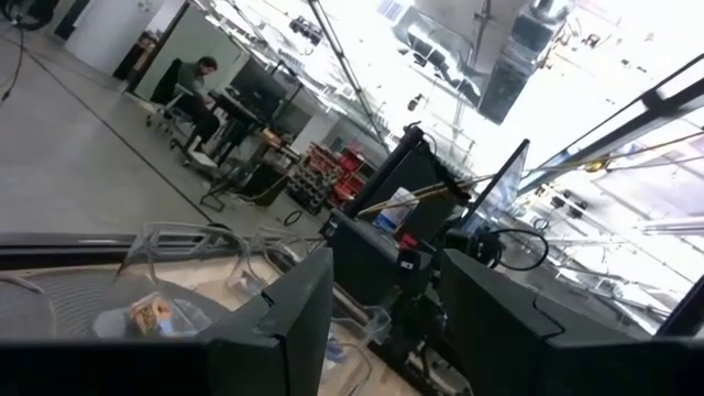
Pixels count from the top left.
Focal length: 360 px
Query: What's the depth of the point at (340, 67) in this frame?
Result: The point at (340, 67) sits 422.0 cm from the camera.
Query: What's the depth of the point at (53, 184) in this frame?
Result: The point at (53, 184) sits 213.3 cm from the camera.
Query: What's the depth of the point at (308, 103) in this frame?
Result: The point at (308, 103) sits 431.3 cm from the camera.
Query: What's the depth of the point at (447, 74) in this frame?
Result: The point at (447, 74) sits 376.8 cm from the camera.
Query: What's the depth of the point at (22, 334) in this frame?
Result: The point at (22, 334) sits 29.5 cm from the camera.
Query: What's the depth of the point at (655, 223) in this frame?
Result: The point at (655, 223) sits 344.1 cm from the camera.
